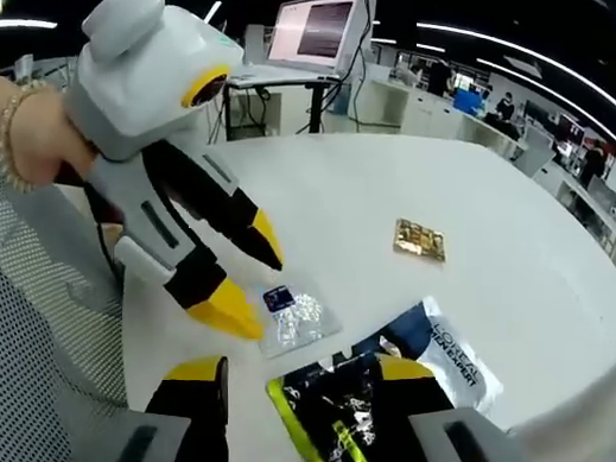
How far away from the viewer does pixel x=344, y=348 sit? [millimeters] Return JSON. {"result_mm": 170}
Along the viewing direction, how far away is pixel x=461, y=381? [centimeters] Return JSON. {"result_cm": 14.3}
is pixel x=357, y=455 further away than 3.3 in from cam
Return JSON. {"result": true}
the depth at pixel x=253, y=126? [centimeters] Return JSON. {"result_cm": 209.4}
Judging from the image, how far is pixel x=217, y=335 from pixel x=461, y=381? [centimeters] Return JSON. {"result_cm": 19.4}
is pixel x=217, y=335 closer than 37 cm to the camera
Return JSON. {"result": true}
